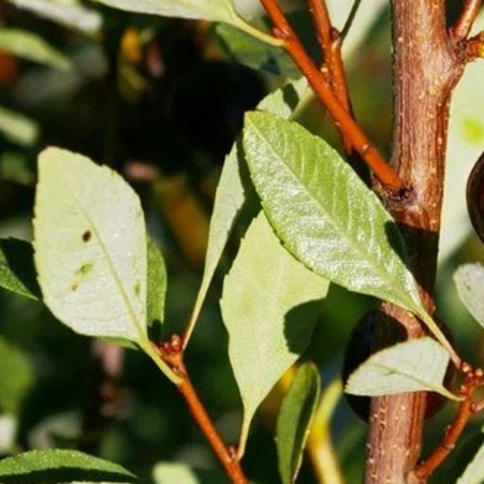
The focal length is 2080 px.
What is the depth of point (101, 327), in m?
0.253
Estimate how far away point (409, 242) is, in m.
0.252
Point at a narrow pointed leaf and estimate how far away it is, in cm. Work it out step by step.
Location: (236, 195)
Edges: (187, 330), (289, 84)
Apparent span = √((289 - 187)² + (330 - 84)²) = 266 px
Actual span ≈ 3.3 cm
Distance = focal length · actual span / apparent span = 2080 · 3.3 / 266 = 25.8 cm
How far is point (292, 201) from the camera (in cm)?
24.3
